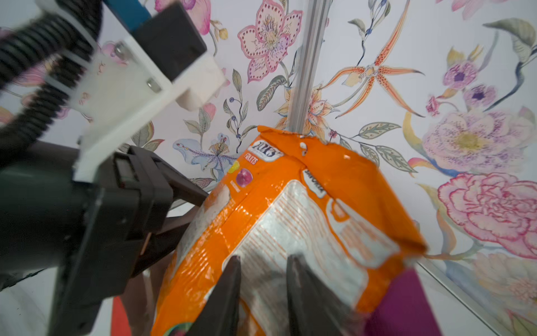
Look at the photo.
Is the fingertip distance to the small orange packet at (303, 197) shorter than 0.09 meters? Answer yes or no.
Yes

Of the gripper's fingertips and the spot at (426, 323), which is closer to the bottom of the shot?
The spot at (426, 323)

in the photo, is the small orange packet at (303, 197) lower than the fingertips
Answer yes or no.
No

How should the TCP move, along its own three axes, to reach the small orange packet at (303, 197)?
Right 0.020 meters, up 0.030 meters, forward 0.015 meters

